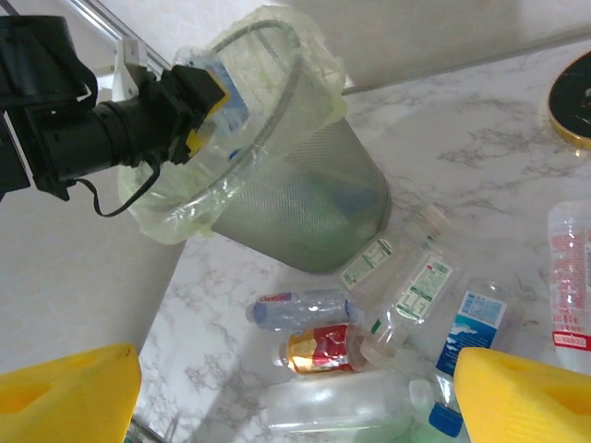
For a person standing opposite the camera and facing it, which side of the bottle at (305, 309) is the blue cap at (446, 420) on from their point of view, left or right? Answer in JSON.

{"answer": "left"}

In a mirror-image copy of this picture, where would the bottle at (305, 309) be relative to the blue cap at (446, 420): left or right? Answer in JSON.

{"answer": "right"}

